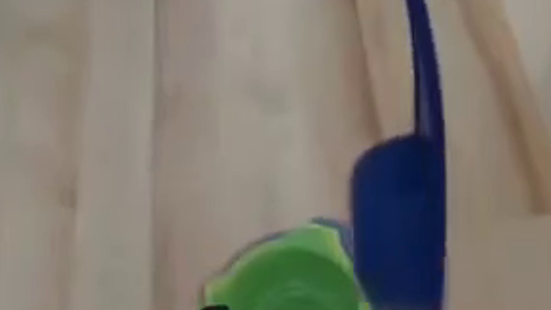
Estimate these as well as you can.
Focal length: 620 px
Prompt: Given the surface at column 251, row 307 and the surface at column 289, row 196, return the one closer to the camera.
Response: The surface at column 251, row 307.

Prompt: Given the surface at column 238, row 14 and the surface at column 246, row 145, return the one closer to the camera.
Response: The surface at column 246, row 145.

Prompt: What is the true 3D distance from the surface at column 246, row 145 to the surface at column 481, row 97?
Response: 14.2 cm.

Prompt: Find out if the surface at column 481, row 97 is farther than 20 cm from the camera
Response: Yep.

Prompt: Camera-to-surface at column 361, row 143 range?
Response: 35.4 cm.

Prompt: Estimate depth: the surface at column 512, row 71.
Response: 36.2 cm.

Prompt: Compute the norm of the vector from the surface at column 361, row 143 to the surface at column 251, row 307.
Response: 13.3 cm.

